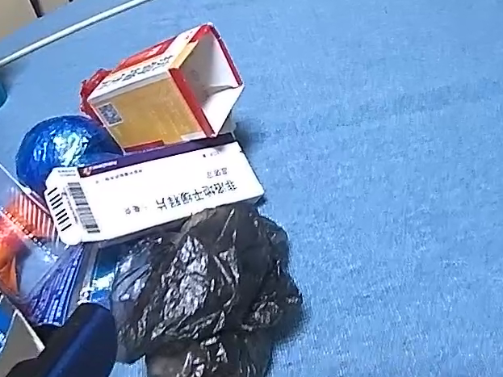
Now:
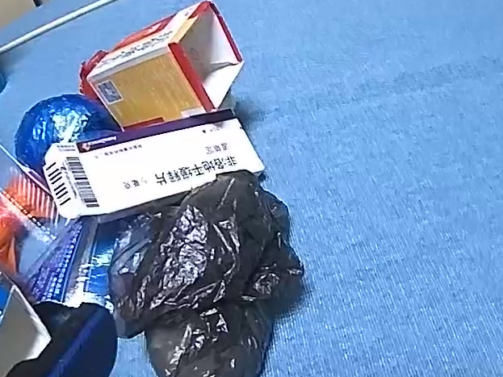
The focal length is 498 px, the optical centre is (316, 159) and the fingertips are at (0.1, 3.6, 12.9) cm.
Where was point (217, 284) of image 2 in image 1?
[217, 315]
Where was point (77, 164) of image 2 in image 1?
[78, 189]
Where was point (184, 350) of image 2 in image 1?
out of view
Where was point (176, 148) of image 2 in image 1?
[176, 173]
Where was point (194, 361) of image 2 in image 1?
out of view
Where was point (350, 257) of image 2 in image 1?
[347, 284]
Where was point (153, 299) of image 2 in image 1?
[154, 328]
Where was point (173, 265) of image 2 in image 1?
[173, 296]
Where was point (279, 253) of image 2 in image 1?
[278, 282]
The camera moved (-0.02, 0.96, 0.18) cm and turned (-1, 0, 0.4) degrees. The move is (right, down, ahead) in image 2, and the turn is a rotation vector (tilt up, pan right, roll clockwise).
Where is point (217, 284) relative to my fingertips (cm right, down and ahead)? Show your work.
In image 1: (217, 315)
Lens distortion: too large to triangulate
Depth ≈ 18.6 cm
Right of the camera ≈ -3.8 cm
Down from the camera ≈ 4.9 cm
Offset = (right, down, depth) − fingertips = (-3.8, 4.9, 18.6) − (0.1, 3.6, 12.9) = (-3.9, 1.3, 5.7) cm
If I closed now, would that point be between the fingertips? no
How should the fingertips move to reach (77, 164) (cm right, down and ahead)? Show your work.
In image 1: (78, 189)
Lens distortion: too large to triangulate
Depth ≈ 22.7 cm
Right of the camera ≈ -11.9 cm
Down from the camera ≈ 0.3 cm
Offset = (right, down, depth) − fingertips = (-11.9, 0.3, 22.7) − (0.1, 3.6, 12.9) = (-12.0, -3.3, 9.8) cm
If I closed now, would that point be between the fingertips? no
